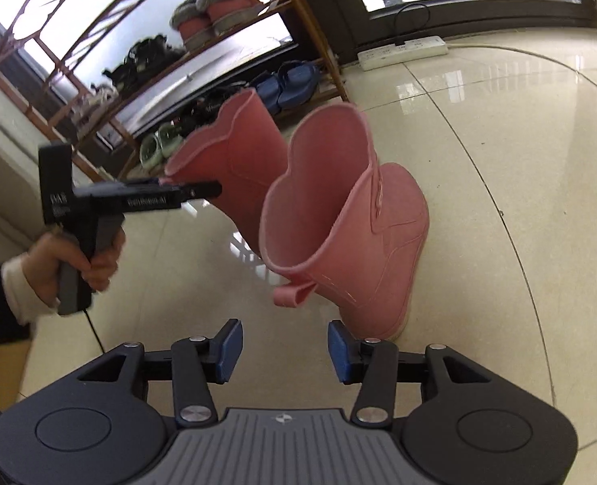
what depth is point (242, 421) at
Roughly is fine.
Approximately 2 inches.
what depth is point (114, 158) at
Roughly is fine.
Approximately 37 inches.
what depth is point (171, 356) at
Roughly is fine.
Approximately 3 inches.
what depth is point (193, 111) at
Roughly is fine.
Approximately 26 inches.
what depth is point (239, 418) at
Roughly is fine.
Approximately 2 inches.
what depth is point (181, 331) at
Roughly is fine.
Approximately 13 inches.
